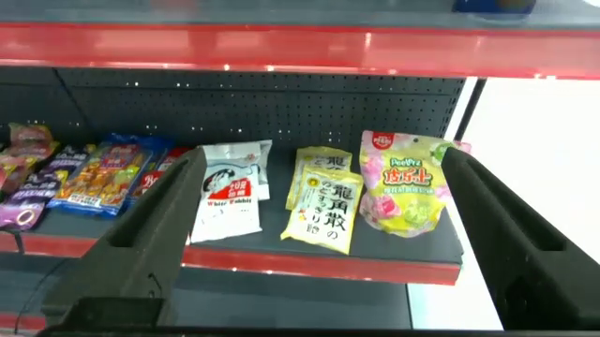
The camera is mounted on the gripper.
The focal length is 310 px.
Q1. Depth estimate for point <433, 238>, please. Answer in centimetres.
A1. Approx. 61.5 cm

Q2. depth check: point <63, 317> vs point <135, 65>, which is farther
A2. Point <135, 65>

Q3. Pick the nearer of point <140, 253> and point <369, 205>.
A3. Point <140, 253>

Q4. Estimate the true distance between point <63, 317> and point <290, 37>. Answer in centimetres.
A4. Approx. 26.9 cm

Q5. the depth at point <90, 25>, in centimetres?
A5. Approx. 29.5 cm

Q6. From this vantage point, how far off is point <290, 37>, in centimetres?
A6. Approx. 28.1 cm

